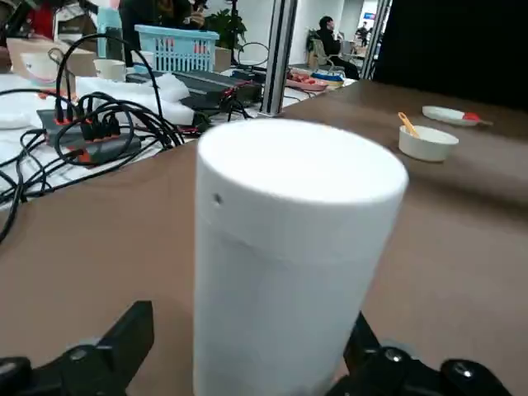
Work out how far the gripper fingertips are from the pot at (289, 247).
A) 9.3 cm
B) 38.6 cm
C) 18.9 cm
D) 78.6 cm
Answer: A
